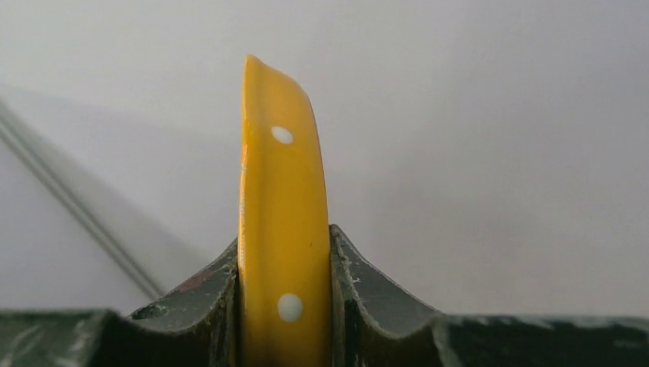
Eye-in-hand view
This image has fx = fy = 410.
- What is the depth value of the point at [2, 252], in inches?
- Roughly 27.8 in.
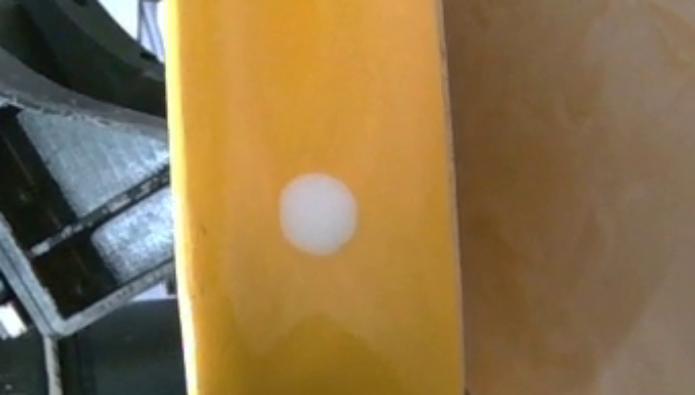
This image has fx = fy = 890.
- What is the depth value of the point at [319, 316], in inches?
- Roughly 3.2 in.
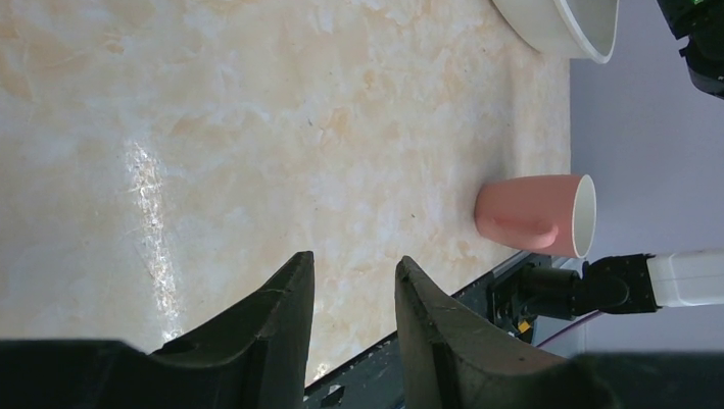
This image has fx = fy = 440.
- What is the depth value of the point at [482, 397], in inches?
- Roughly 1.9 in.
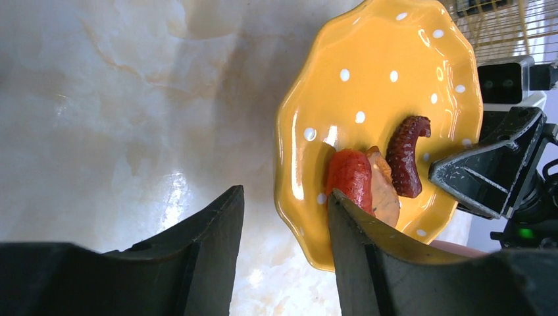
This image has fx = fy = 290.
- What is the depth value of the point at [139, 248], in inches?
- Roughly 2.8 in.
